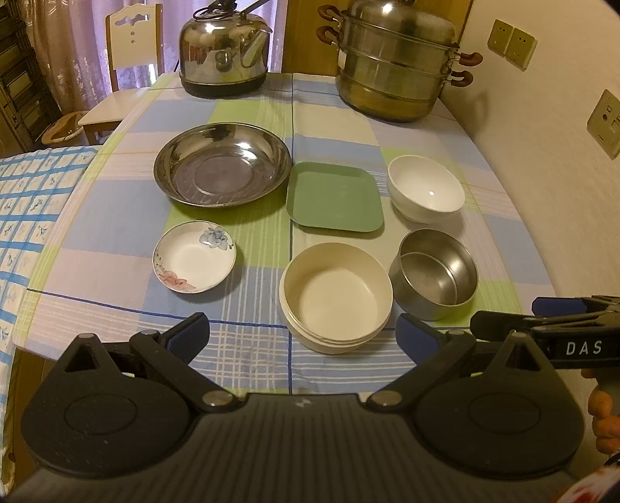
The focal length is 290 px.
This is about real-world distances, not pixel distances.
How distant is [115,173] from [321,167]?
35.9 centimetres

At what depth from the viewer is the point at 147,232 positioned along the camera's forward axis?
1.171ft

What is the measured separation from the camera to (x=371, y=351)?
0.972 feet

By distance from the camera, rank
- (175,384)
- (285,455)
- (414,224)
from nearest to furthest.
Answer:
1. (285,455)
2. (175,384)
3. (414,224)

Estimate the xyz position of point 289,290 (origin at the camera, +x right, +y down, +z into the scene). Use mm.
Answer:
(-14, 49, 305)

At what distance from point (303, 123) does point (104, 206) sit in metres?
0.408

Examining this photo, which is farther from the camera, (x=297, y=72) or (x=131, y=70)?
(x=131, y=70)

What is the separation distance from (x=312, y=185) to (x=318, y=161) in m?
0.068

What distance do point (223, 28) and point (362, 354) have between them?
2.145 ft

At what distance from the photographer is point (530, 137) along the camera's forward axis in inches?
16.77

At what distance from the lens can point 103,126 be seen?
1.148m

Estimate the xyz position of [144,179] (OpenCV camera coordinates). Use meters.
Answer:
(-0.258, -0.107, 0.415)

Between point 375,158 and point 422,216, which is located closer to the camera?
point 422,216

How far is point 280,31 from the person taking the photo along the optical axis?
644 mm

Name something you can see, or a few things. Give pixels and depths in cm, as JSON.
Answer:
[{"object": "green square plate", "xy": [335, 197], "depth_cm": 42.7}, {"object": "cream bowl", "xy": [336, 296], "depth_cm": 33.0}, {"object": "kettle", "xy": [225, 50], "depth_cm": 50.9}, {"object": "white bowl", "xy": [426, 188], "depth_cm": 42.1}, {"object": "checked tablecloth", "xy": [116, 240], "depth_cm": 34.3}, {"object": "stacked steamer pot", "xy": [395, 62], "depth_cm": 47.8}]

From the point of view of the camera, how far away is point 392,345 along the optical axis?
0.990ft

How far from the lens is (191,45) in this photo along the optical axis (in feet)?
1.628

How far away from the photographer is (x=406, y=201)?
36.3 centimetres
